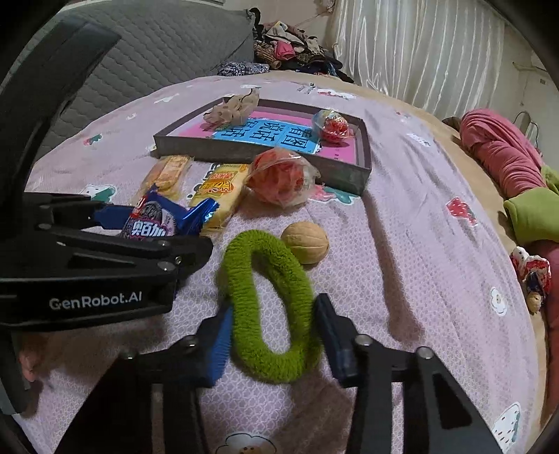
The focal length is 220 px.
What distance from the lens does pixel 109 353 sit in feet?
0.287

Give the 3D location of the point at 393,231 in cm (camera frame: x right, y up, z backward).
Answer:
(10.7, 1.2, -17.8)

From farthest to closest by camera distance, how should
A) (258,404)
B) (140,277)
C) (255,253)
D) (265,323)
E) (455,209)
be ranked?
1. (455,209)
2. (255,253)
3. (265,323)
4. (258,404)
5. (140,277)

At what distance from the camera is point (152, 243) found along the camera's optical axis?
0.089 metres

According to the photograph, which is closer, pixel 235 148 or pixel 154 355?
pixel 154 355

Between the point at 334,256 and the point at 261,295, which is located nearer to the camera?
the point at 261,295

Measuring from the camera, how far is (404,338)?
0.114 m

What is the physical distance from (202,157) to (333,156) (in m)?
0.179

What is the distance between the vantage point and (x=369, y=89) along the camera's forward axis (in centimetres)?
108.9

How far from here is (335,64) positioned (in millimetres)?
1467

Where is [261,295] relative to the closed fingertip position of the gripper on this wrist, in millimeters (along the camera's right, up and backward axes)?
(-11, 4, -1)

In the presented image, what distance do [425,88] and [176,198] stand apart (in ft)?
9.263

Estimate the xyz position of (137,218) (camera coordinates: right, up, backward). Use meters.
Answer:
(-0.099, 0.018, -0.127)

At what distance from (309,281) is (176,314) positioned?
8.4cm

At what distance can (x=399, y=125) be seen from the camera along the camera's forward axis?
17.70 inches

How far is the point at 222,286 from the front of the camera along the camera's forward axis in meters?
0.131

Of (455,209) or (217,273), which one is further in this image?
(455,209)

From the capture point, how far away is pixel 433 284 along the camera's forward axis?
0.465ft

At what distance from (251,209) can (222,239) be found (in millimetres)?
42

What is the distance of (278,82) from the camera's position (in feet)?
2.094

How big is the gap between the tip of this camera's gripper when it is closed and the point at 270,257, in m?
0.030

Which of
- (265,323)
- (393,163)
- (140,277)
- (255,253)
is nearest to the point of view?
(140,277)

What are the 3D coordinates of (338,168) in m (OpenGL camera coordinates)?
(0.067, 0.084, -0.222)

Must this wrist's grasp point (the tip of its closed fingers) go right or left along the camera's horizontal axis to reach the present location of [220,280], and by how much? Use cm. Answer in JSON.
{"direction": "left", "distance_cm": 3.8}

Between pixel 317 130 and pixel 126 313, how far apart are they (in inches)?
13.36

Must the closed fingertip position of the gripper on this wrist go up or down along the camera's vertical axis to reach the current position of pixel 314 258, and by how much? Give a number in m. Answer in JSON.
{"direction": "up", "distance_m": 0.027}

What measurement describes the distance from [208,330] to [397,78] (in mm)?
2717
